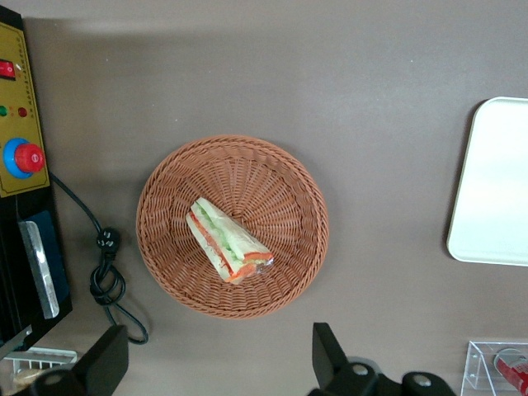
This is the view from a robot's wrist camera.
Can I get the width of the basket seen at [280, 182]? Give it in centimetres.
29.4 centimetres or so.
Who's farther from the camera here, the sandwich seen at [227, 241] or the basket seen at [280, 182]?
Probably the basket.
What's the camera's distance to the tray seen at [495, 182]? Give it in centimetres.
Roughly 51.2 centimetres.
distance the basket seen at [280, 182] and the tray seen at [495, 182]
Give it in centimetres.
Looks like 34.6 centimetres.
